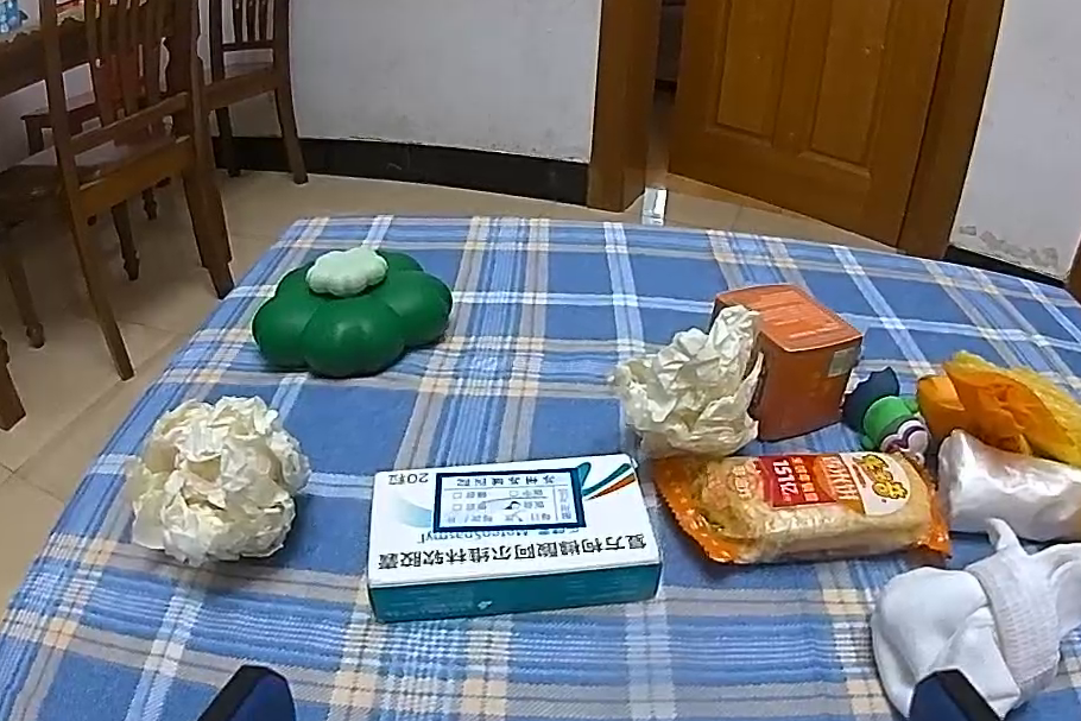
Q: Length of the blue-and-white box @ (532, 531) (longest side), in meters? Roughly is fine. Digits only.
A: 0.09
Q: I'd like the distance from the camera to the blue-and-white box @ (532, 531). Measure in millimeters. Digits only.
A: 225
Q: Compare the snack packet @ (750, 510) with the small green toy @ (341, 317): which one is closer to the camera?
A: snack packet
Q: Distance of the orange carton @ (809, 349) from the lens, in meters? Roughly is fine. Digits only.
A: 0.27
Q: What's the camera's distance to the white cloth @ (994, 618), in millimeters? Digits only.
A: 188
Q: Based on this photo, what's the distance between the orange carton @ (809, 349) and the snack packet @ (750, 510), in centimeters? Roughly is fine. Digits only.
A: 7
